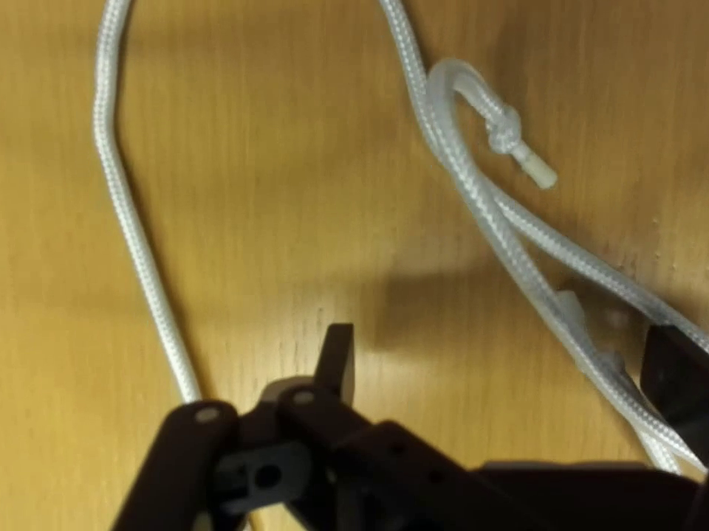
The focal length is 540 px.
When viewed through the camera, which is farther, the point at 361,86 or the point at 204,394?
the point at 204,394

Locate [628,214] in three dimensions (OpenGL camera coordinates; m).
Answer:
(0.081, 0.015, -0.154)

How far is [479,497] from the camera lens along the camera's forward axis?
76 millimetres

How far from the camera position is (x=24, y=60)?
198mm

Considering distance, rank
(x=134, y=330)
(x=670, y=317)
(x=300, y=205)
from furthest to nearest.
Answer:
1. (x=134, y=330)
2. (x=300, y=205)
3. (x=670, y=317)

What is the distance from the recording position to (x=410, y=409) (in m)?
0.178

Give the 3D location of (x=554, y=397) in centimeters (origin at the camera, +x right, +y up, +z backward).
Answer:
(6.3, -4.2, -16.6)

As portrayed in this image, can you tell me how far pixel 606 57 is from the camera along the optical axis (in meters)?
0.150

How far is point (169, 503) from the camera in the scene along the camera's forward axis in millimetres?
86

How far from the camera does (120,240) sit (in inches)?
7.77

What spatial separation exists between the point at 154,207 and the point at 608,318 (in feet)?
0.504

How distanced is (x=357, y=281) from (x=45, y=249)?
116 millimetres

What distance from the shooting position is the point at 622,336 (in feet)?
0.520

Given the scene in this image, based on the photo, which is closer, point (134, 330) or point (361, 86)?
point (361, 86)

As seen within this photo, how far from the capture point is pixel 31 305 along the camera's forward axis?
21.0 centimetres

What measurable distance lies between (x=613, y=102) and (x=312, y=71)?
9.2cm

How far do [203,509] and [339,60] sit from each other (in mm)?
133

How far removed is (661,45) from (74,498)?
0.255 m

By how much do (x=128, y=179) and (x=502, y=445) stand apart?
15.5 cm

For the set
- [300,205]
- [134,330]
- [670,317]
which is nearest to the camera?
[670,317]

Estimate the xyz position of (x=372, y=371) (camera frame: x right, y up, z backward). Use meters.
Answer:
(0.006, -0.035, -0.180)

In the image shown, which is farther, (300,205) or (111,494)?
(111,494)

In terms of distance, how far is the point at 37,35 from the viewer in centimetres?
19.5
